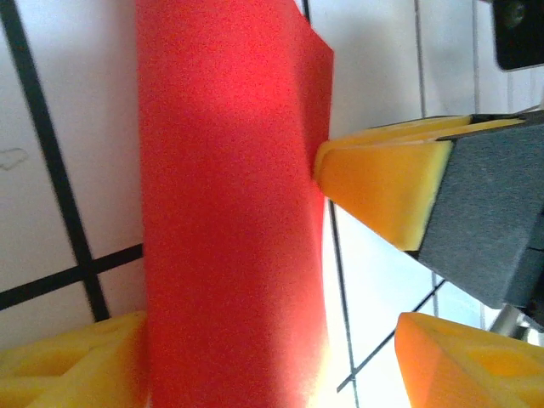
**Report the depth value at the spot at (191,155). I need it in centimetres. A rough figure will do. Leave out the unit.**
9

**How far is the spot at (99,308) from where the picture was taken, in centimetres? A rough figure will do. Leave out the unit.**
9

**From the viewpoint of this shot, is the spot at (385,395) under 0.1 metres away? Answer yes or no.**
no

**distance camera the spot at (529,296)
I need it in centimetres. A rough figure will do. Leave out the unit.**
11

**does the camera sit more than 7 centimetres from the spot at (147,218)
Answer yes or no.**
yes

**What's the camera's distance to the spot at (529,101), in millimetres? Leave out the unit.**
392

